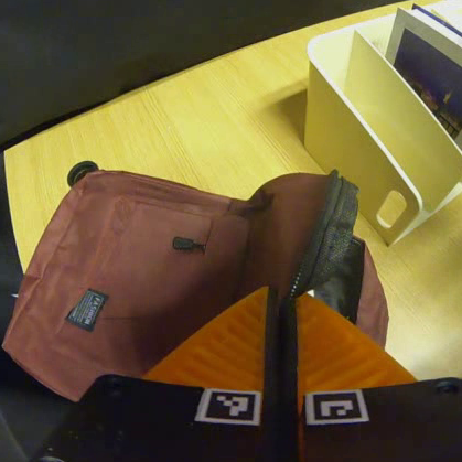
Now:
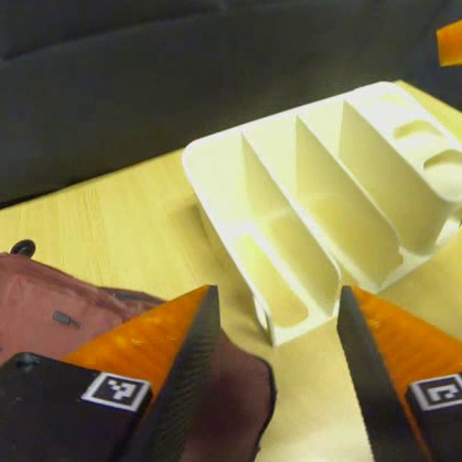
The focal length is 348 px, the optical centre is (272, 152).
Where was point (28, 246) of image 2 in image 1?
[88, 168]
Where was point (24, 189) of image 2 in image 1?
[76, 105]
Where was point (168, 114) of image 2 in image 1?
[243, 15]
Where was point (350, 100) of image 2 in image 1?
[433, 14]
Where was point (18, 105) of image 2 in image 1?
[88, 6]
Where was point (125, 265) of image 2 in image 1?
[211, 174]
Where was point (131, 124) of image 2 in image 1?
[207, 25]
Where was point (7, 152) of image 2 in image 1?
[64, 64]
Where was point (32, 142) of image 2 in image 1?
[96, 49]
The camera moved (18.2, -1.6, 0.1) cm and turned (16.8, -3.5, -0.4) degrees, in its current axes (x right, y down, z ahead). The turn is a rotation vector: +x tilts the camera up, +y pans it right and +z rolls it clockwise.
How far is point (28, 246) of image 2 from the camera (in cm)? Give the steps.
Same point in image 1: (88, 168)
Lens distortion: too large to triangulate
Estimated depth ≈ 53.2 cm
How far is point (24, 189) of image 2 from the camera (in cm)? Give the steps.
Same point in image 1: (76, 105)
Lens distortion: too large to triangulate
Estimated depth ≈ 56.7 cm
